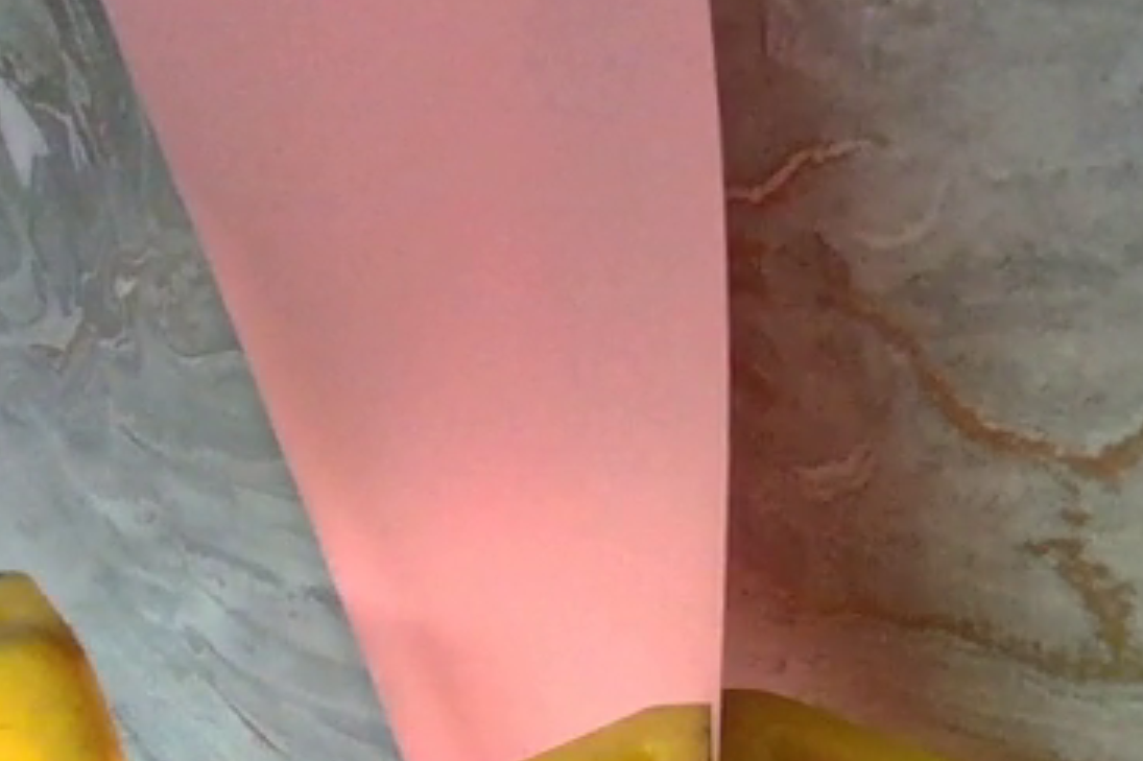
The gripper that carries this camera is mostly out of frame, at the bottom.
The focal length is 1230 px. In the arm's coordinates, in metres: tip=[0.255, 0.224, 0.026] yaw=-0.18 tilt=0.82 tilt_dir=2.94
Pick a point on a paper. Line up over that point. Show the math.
Paper: at (418, 29)
Going straight down, the gripper lands at: (814, 686)
Gap right in the picture ≈ -0.042 m
Gap up in the picture ≈ 0.049 m
Picture right, in the arm's axes = (cos(yaw), sin(yaw)) = (cos(-0.18), sin(-0.18)) = (0.984, -0.179)
Picture up, in the arm's axes = (-sin(yaw), cos(yaw)) = (0.179, 0.984)
Move = gap right × picture right + gap up × picture up = -0.042 × (0.984, -0.179) + 0.049 × (0.179, 0.984) = (-0.033, 0.056) m
Target = tip + move = (0.255, 0.224) + (-0.033, 0.056) = (0.222, 0.280) m
Distance to move = √((-0.033)² + 0.056²) = 0.065 m
Lined up already (within 0.02 m)? 0.065 ≥ 0.02, so no
